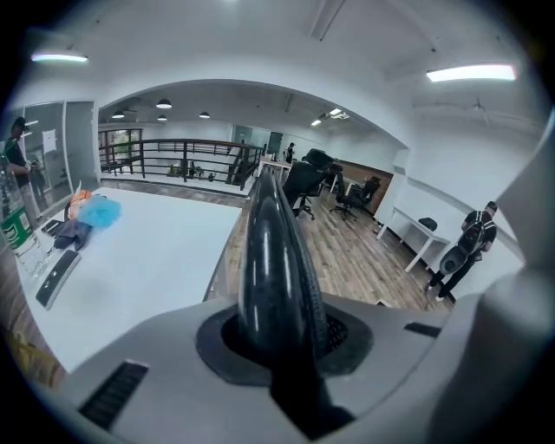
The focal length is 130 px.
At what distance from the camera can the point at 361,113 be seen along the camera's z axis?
6.241ft

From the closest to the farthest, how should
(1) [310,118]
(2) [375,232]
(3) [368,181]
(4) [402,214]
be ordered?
(4) [402,214]
(2) [375,232]
(3) [368,181]
(1) [310,118]

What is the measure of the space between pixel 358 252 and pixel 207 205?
6.969 ft

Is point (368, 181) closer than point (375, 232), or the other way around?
point (375, 232)

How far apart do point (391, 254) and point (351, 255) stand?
1.13m

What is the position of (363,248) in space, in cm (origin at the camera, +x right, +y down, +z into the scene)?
(142.3, 41.7, 201.7)

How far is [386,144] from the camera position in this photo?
3.06 metres

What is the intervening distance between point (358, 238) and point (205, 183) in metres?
3.50

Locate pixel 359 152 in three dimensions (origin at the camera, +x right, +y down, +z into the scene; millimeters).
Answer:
(3018, -2772, 4230)

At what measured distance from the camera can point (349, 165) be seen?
15.776 feet

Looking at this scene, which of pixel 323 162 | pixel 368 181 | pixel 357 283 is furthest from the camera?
pixel 368 181

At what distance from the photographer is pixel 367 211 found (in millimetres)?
3896

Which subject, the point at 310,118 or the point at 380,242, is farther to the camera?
the point at 310,118

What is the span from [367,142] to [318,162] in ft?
15.04

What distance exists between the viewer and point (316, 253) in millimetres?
1645

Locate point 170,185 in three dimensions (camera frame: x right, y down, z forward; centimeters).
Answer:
(-249.0, -88.4, 238.7)

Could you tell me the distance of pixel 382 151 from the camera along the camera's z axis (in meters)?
3.22

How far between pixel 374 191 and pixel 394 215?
3.192 ft

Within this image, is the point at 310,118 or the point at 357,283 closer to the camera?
the point at 357,283

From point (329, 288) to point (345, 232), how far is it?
144.7 centimetres

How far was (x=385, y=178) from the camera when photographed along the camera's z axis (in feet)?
10.52

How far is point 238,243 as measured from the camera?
147.7cm

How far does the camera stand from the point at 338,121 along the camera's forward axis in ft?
14.84
